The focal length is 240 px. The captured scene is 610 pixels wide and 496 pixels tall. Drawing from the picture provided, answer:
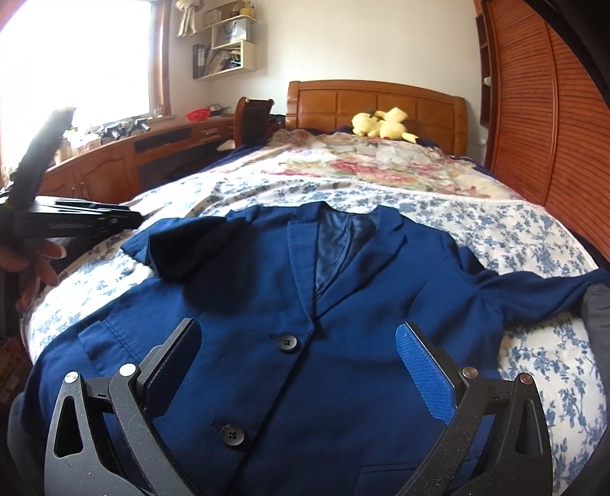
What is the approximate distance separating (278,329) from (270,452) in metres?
0.13

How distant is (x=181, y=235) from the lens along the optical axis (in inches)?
12.46

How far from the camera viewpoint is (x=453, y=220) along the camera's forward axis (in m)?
0.47

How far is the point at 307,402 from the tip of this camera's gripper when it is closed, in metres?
0.09

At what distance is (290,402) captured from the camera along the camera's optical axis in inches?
6.35

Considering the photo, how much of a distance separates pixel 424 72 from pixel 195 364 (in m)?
2.15

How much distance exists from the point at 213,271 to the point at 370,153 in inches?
49.72

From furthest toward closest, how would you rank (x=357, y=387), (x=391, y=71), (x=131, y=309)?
(x=391, y=71)
(x=131, y=309)
(x=357, y=387)

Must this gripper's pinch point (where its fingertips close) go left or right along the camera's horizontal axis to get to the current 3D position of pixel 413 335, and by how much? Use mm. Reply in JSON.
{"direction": "right", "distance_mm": 50}

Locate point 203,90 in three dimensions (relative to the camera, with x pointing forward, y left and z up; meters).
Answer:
(1.754, 0.924, 1.578)

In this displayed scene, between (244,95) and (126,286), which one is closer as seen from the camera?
(126,286)

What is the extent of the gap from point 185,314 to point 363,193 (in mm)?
542

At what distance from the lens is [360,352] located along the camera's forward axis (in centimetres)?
20.2

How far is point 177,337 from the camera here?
86 mm

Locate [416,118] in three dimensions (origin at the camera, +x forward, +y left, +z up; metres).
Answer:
(1.393, -0.891, 1.008)

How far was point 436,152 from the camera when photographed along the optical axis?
48.55 inches

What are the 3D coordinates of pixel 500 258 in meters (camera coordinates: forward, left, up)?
(0.332, -0.394, -0.010)

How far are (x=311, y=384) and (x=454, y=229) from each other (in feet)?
1.49

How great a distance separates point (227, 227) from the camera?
401 millimetres

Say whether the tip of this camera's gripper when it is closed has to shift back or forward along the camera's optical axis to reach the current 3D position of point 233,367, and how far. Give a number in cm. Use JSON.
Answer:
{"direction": "forward", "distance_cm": 5.7}

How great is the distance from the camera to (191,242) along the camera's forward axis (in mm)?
338

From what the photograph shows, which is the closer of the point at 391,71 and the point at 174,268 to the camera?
the point at 174,268

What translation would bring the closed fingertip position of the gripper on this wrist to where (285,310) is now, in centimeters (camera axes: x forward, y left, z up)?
(12.9, 1.5, -2.8)

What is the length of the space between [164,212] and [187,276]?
1.108 ft

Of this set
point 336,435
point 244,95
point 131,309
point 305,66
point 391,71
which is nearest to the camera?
point 336,435

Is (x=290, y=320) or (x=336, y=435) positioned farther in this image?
(x=290, y=320)

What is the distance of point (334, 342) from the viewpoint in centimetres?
21.6
